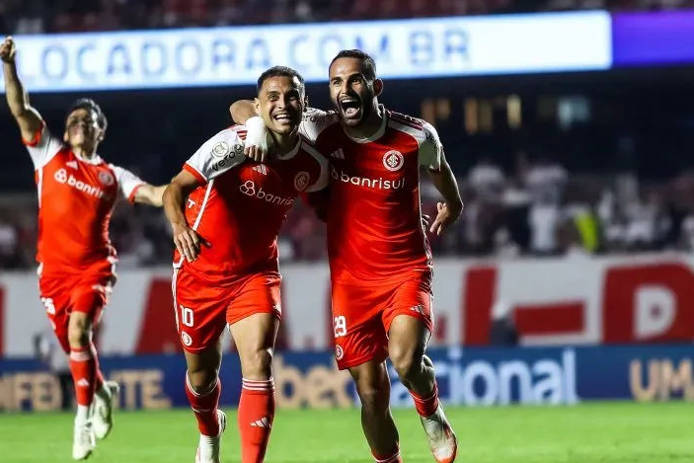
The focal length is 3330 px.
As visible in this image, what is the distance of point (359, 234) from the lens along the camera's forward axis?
55.4ft

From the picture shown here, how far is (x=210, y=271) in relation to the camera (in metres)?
18.3

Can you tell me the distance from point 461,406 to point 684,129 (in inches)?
556

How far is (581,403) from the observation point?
149 ft

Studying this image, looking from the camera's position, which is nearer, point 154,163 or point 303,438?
point 303,438

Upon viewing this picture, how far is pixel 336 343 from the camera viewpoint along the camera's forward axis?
1681cm

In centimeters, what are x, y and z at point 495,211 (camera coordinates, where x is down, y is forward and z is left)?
(-32, 5419, -241)

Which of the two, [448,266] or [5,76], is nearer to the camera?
[5,76]

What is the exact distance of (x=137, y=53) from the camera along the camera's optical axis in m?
52.5

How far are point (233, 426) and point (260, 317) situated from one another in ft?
58.9

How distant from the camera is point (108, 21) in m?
54.1

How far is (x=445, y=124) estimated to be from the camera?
60.4m

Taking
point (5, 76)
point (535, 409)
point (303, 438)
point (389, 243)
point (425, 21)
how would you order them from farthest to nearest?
1. point (425, 21)
2. point (535, 409)
3. point (303, 438)
4. point (5, 76)
5. point (389, 243)

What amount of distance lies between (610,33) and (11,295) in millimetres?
10031

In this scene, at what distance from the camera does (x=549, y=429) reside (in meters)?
34.0

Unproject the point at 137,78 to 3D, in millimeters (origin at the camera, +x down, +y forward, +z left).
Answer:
(-2404, 52378, 3288)

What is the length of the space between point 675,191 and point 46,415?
14089 millimetres

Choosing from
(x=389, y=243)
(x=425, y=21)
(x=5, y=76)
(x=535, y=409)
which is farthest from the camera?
(x=425, y=21)

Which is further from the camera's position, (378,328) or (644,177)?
(644,177)

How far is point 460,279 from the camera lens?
48853 millimetres

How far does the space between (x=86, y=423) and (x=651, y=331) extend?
24.0 m

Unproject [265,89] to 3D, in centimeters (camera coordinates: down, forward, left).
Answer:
(-72, 1681, 41)

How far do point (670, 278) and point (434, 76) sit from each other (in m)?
5.78
